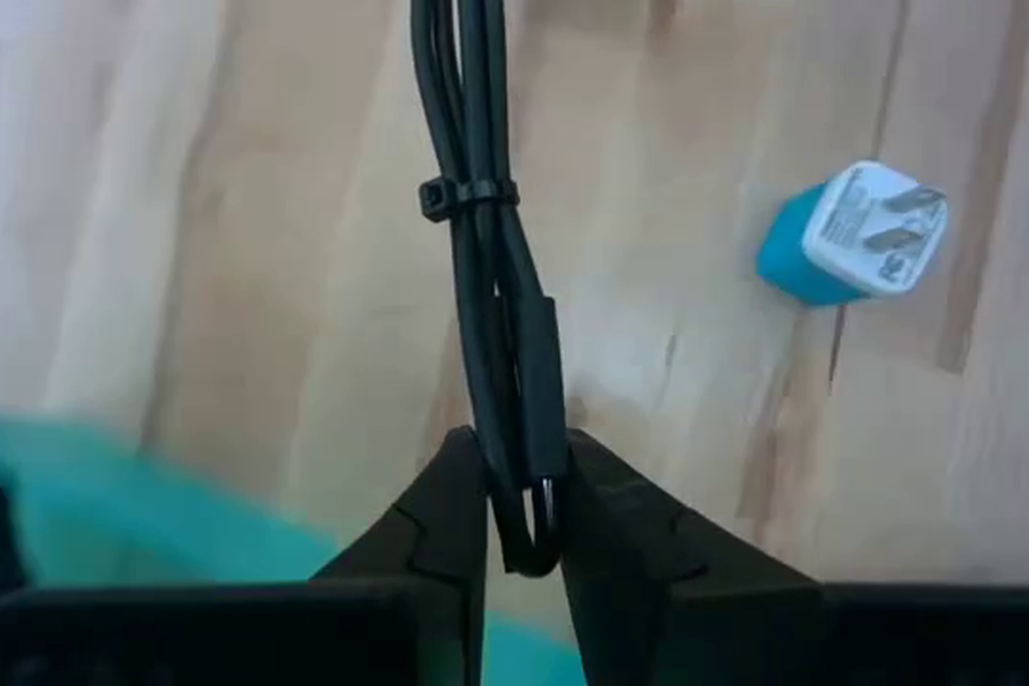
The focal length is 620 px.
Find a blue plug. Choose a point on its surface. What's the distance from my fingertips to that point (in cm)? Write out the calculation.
Where the fingertips would meet: pixel (522, 458), depth ~ 11.0 cm
Blue plug: pixel (850, 233), depth ~ 15.3 cm
Ahead = object depth - fingertip depth = 15.3 - 11.0 = 4.3 cm
Right of the fingertips ~ 8.7 cm
Down from the fingertips ~ -4.8 cm
Total distance = sqrt(ahead**2 + right**2 + down**2) = sqrt(4.3**2 + 8.7**2 + (-4.8)**2) = 10.8 cm
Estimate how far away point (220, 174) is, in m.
0.181
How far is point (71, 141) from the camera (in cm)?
18.2
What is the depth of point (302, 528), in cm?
17.8
